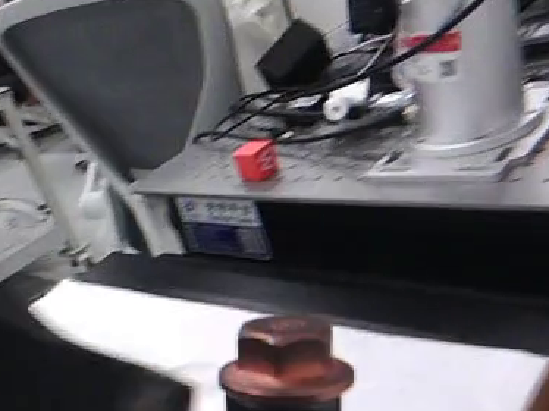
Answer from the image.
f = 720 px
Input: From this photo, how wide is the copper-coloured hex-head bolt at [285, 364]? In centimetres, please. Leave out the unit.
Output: 1.7
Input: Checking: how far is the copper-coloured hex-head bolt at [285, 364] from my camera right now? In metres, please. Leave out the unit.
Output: 0.105
